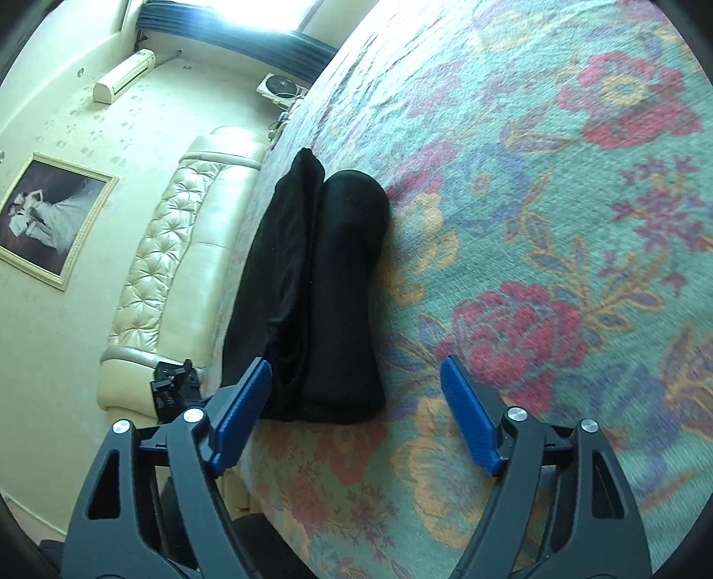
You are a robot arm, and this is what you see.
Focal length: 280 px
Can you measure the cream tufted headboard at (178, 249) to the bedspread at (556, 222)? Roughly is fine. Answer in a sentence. The straight-line distance between the cream tufted headboard at (178, 249) and the bedspread at (556, 222) is 62 inches.
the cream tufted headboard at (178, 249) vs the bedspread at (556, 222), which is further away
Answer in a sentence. Of the cream tufted headboard at (178, 249) and the bedspread at (556, 222), the camera is farther from the cream tufted headboard.
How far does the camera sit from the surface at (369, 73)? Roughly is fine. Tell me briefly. The depth of the surface at (369, 73) is 13 inches.
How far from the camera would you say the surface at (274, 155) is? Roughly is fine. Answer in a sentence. The estimated depth of the surface at (274, 155) from the camera is 48 inches.
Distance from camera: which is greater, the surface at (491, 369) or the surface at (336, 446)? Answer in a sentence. Of the surface at (491, 369) and the surface at (336, 446), the one sitting further away is the surface at (336, 446).
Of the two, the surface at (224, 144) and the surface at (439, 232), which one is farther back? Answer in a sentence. From the camera's viewpoint, the farther of the surface at (224, 144) and the surface at (439, 232) is the surface at (224, 144).
